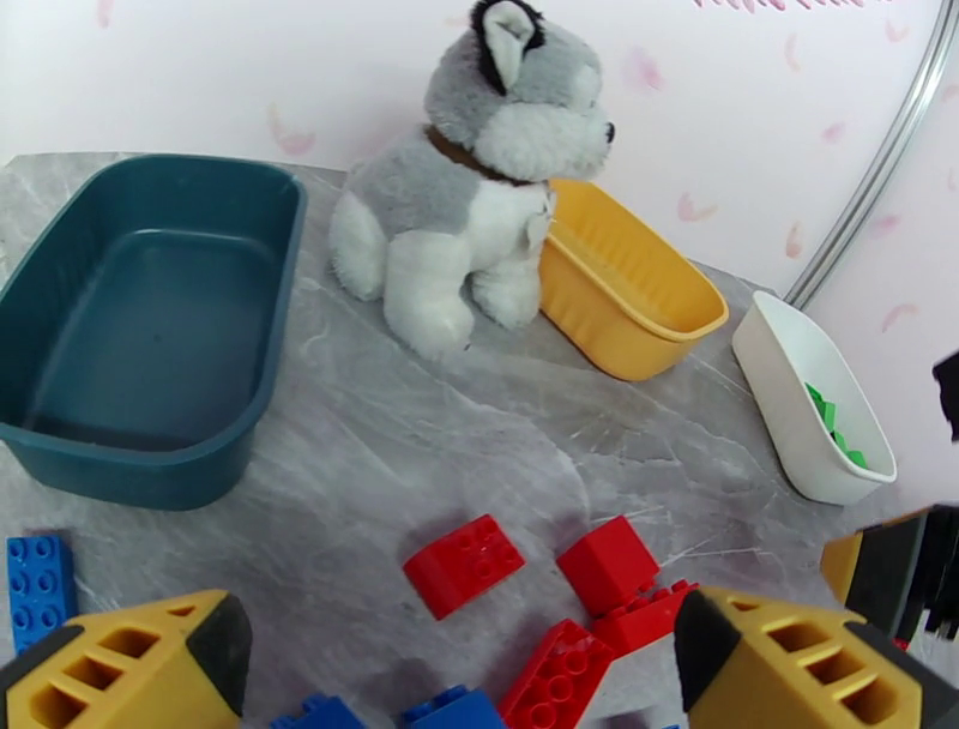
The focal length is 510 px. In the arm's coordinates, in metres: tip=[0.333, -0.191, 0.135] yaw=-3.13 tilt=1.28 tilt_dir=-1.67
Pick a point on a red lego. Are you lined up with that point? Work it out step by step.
Red lego: at (474, 558)
Spot straight below the gripper: (368, 696)
Offset right in the image ≈ 0.041 m
Offset up in the image ≈ 0.068 m
Image right, in the arm's axes = (cos(yaw), sin(yaw)) = (cos(-3.13), sin(-3.13)) = (-1.000, -0.012)
Image up, in the arm's axes = (-sin(yaw), cos(yaw)) = (0.012, -1.000)
Move = offset right × image right + offset up × image up = 0.041 × (-1.000, -0.012) + 0.068 × (0.012, -1.000) = (-0.040, -0.068) m
Target = tip + move = (0.333, -0.191) + (-0.040, -0.068) = (0.293, -0.259) m
Distance to move = √((-0.040)² + (-0.068)²) = 0.079 m
Lined up (within 0.02 m)? 0.079 ≥ 0.02, so no
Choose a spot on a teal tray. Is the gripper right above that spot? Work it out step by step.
Teal tray: at (144, 305)
Spot straight below the gripper: (368, 696)
Offset right in the image ≈ -0.175 m
Offset up in the image ≈ 0.196 m
Image right, in the arm's axes = (cos(yaw), sin(yaw)) = (cos(-3.13), sin(-3.13)) = (-1.000, -0.012)
Image up, in the arm's axes = (-sin(yaw), cos(yaw)) = (0.012, -1.000)
Move = offset right × image right + offset up × image up = -0.175 × (-1.000, -0.012) + 0.196 × (0.012, -1.000) = (0.177, -0.194) m
Target = tip + move = (0.333, -0.191) + (0.177, -0.194) = (0.510, -0.385) m
Distance to move = √(0.177² + (-0.194)²) = 0.263 m
Lined up (within 0.02 m)? 0.263 ≥ 0.02, so no
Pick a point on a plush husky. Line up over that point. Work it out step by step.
Plush husky: at (451, 206)
Spot straight below the gripper: (368, 696)
Offset right in the image ≈ 0.002 m
Offset up in the image ≈ 0.236 m
Image right, in the arm's axes = (cos(yaw), sin(yaw)) = (cos(-3.13), sin(-3.13)) = (-1.000, -0.012)
Image up, in the arm's axes = (-sin(yaw), cos(yaw)) = (0.012, -1.000)
Move = offset right × image right + offset up × image up = 0.002 × (-1.000, -0.012) + 0.236 × (0.012, -1.000) = (0.001, -0.236) m
Target = tip + move = (0.333, -0.191) + (0.001, -0.236) = (0.334, -0.427) m
Distance to move = √(0.001² + (-0.236)²) = 0.236 m
Already lined up (within 0.02 m)? 0.236 ≥ 0.02, so no
